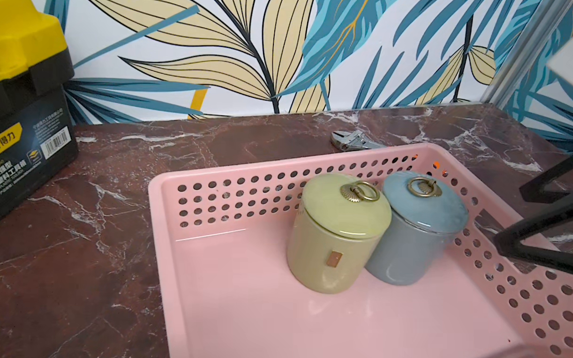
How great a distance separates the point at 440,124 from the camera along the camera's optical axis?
65.3 centimetres

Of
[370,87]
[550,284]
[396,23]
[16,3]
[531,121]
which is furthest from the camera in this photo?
[531,121]

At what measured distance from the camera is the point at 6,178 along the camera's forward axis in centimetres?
29.0

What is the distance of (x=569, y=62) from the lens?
0.22 metres

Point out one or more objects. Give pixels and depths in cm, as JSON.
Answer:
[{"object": "basket", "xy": [284, 342], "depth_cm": 27.1}]

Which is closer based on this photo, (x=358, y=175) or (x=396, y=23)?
(x=358, y=175)

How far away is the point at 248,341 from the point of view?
0.866 ft

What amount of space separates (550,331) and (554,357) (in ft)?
0.07

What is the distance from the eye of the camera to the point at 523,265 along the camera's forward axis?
0.39 meters

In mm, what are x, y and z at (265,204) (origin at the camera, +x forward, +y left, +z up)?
(348, 26, -27)

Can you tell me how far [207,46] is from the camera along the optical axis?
49.0 cm

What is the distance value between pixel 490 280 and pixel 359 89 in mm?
410

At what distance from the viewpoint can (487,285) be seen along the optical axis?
35.4 cm

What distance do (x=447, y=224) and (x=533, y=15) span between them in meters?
0.65

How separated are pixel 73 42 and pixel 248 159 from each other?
0.917 feet

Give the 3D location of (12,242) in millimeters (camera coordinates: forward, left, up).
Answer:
(285, 280, -60)

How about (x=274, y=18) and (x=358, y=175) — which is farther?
(x=274, y=18)

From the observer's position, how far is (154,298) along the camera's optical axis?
0.903ft
